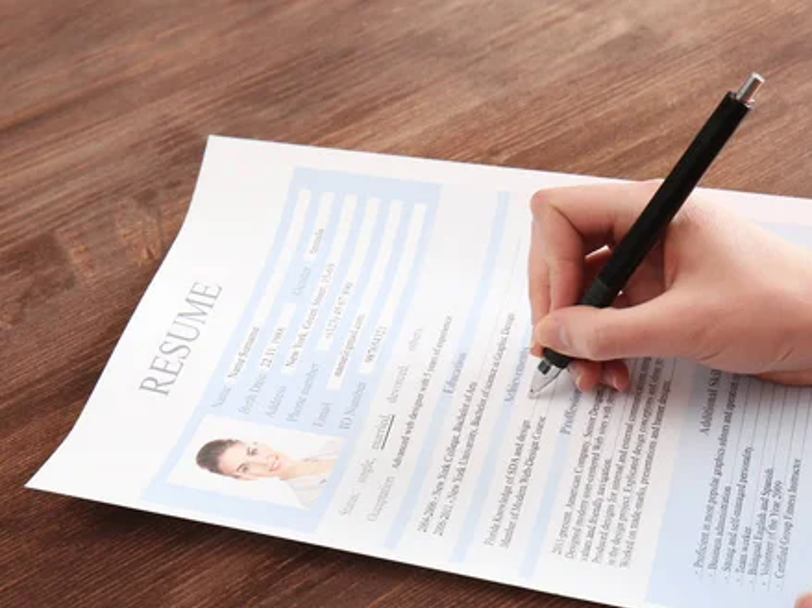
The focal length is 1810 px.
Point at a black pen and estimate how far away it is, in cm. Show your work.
Pixel: (655, 215)
Edge pixels: (529, 396), (755, 74)
Size in the image = sqrt((755 - 529)^2 + (396 - 74)^2) = 393 px
Physical size ≈ 13.2 cm
Depth = focal length * physical size / size in the image = 1810 * 13.2 / 393 = 60.8 cm
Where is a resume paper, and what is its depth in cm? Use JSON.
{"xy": [437, 418], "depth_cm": 63.5}
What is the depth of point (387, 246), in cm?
68.4
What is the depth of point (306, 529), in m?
0.606
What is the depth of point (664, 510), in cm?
60.3
